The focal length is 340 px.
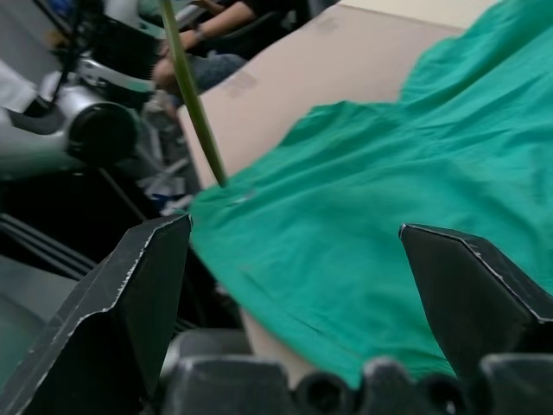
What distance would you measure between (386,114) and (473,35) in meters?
0.136

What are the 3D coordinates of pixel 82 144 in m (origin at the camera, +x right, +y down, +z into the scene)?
(-0.172, -0.056, 0.306)

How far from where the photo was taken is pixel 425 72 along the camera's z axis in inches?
15.00

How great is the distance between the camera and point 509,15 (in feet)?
1.120

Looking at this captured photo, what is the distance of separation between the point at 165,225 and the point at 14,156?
0.955 feet

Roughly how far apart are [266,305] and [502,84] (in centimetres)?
30.1

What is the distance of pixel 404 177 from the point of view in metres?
0.300

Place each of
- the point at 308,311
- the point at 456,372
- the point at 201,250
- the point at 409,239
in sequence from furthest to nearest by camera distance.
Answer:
the point at 201,250
the point at 308,311
the point at 409,239
the point at 456,372

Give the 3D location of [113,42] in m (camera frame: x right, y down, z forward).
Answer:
(-0.136, -0.139, 0.288)

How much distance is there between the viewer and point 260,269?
31.9cm

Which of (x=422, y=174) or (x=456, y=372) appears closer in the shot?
(x=456, y=372)

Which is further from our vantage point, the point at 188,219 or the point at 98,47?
the point at 98,47

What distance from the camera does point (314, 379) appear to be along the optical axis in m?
0.055

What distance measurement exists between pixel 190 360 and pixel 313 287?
237 mm

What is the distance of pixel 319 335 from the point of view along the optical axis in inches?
9.49

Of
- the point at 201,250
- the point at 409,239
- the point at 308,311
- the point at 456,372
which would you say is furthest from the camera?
the point at 201,250

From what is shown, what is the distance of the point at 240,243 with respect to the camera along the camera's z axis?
0.359 metres

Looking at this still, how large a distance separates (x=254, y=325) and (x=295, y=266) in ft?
0.200

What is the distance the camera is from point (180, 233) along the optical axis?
0.090m

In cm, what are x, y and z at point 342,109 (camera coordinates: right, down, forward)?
(8.2, -11.4, 40.2)

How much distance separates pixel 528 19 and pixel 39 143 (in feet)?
1.545

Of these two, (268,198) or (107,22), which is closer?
(107,22)

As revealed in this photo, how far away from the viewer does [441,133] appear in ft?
1.059
